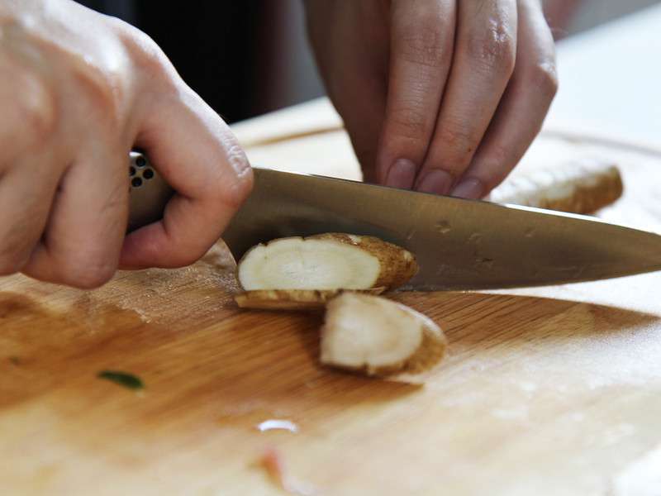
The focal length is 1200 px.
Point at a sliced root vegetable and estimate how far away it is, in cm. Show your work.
Pixel: (325, 263)
Endpoints: (238, 266), (416, 263)
Size in the image = sqrt((416 - 238)^2 + (266 - 263)^2) = 178 px
Actual size: about 5.3 cm
Distance = focal length * actual size / size in the image = 1200 * 5.3 / 178 = 35.7 cm
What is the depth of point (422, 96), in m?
0.392
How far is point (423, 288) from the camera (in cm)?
38.5
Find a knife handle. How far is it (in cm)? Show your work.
Pixel: (145, 192)
Endpoints: (143, 153), (147, 223)
Size in the image = sqrt((147 - 143)^2 + (223 - 153)^2) = 70 px
Actual size: about 2.0 cm
Distance = focal length * actual size / size in the image = 1200 * 2.0 / 70 = 34.3 cm
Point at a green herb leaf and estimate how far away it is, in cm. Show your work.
Pixel: (121, 379)
Endpoints: (98, 373), (144, 385)
Size in the image = sqrt((144 - 98)^2 + (385 - 373)^2) = 48 px
Actual size: about 1.3 cm
Distance = focal length * actual size / size in the image = 1200 * 1.3 / 48 = 32.5 cm
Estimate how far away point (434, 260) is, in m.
0.382
